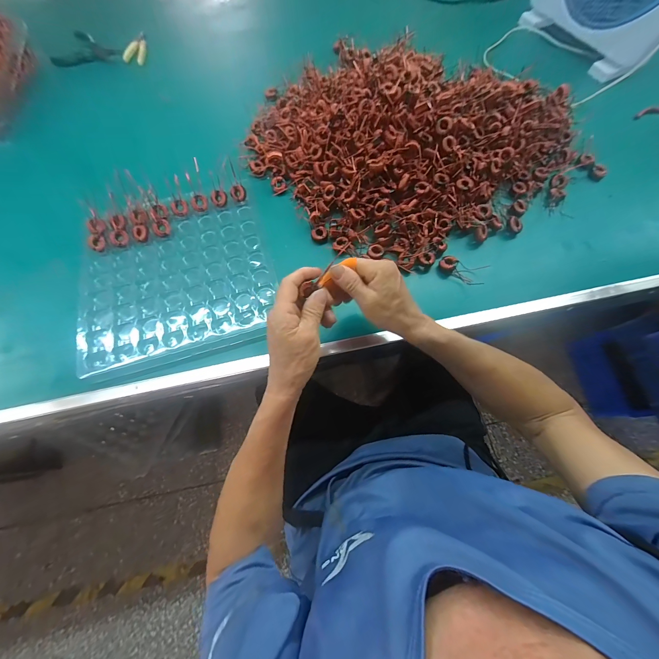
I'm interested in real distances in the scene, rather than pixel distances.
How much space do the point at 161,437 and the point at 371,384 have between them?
0.675m

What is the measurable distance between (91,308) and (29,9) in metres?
0.788

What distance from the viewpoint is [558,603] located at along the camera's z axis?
154 mm

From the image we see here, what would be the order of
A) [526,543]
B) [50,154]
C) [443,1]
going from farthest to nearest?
[443,1]
[50,154]
[526,543]

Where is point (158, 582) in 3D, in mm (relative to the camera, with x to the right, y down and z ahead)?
(-519, 770, 849)

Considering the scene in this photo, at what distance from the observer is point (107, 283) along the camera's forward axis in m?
0.428

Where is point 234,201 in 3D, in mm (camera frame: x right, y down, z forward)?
(-165, -221, 483)

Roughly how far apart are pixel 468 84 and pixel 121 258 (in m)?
0.683

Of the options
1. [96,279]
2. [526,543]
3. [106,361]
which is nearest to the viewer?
[526,543]

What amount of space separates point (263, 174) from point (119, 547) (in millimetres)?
1181

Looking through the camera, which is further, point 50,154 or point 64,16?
point 64,16

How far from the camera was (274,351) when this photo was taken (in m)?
0.291

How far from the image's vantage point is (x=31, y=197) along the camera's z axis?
518 mm

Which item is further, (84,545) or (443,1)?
(84,545)

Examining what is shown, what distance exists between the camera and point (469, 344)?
13.11 inches

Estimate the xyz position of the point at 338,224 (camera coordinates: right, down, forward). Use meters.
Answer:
(0.015, -0.167, 0.446)

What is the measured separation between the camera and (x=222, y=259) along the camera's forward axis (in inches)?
17.43

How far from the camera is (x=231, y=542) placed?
28.9 centimetres

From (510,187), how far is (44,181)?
33.65 inches

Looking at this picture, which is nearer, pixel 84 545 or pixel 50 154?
pixel 50 154

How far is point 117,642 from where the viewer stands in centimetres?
79.6

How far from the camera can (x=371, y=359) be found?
3.336 feet

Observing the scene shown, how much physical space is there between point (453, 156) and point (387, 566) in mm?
540
